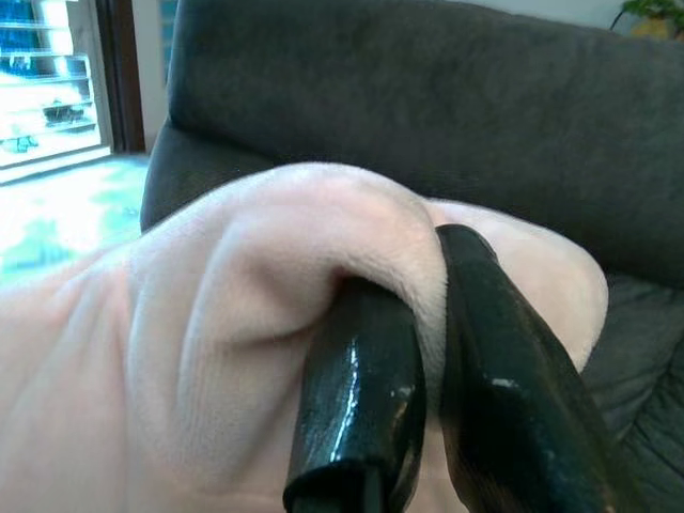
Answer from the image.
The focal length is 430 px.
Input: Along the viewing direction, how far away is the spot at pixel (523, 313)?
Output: 6.2 centimeters
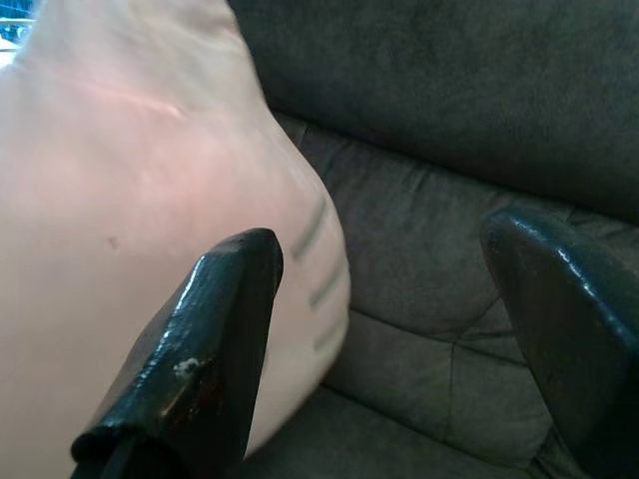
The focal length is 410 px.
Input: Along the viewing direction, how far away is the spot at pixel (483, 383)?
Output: 46.7 centimeters
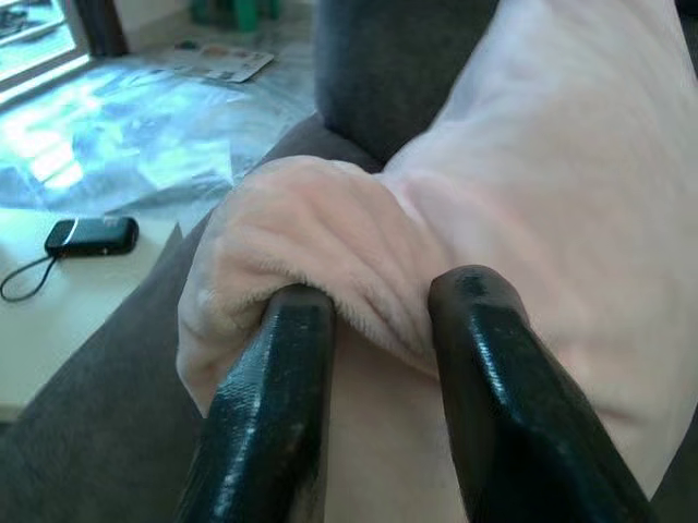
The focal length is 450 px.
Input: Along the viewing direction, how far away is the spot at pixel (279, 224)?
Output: 9.0 centimeters
